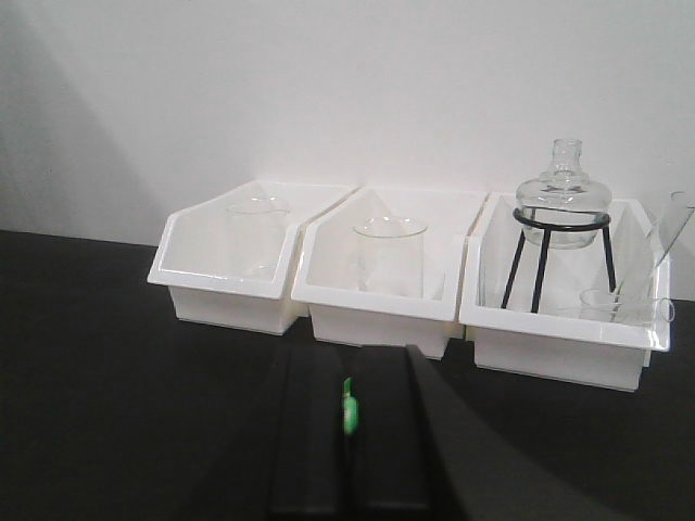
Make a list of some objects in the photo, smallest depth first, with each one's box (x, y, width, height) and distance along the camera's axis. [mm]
white plastic bin: [459, 193, 211, 198]; 439 mm
clear glass cylinder: [516, 139, 95, 110]; 454 mm
clear glass beaker: [580, 289, 94, 37]; 490 mm
white plastic bin: [292, 187, 194, 171]; 522 mm
white plastic bin: [148, 181, 208, 153]; 586 mm
clear glass beaker: [226, 196, 64, 84]; 648 mm

